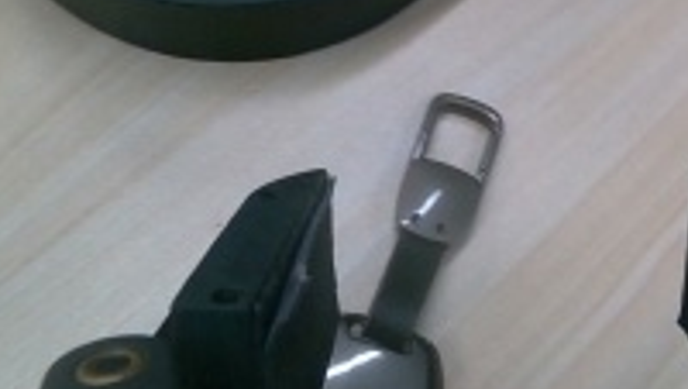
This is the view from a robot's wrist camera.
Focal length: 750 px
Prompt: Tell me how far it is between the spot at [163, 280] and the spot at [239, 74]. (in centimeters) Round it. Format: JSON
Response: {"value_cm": 6}

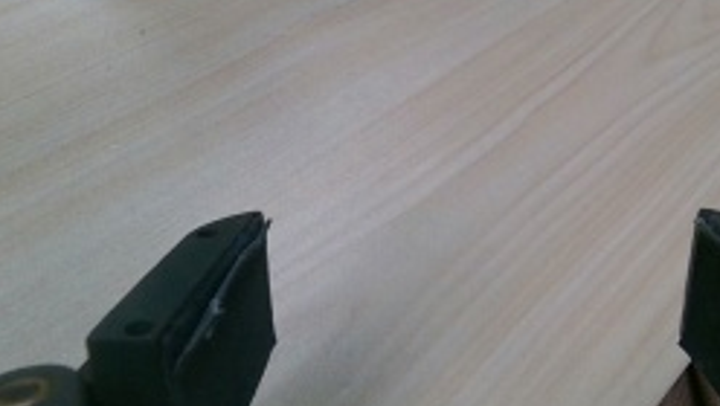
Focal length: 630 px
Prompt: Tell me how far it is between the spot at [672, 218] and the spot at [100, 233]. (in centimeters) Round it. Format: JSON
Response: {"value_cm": 16}

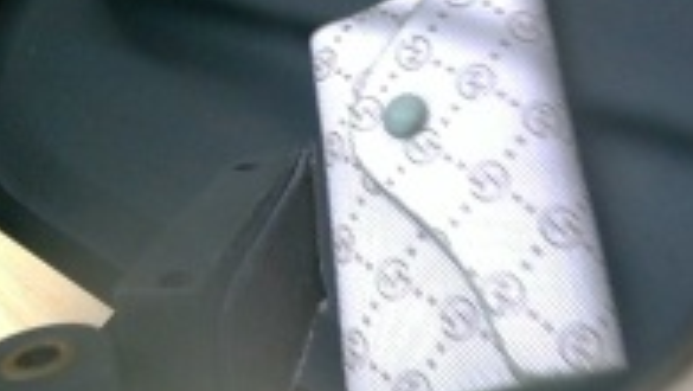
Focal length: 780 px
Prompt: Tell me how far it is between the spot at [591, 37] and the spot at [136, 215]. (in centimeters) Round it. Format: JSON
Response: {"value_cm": 15}

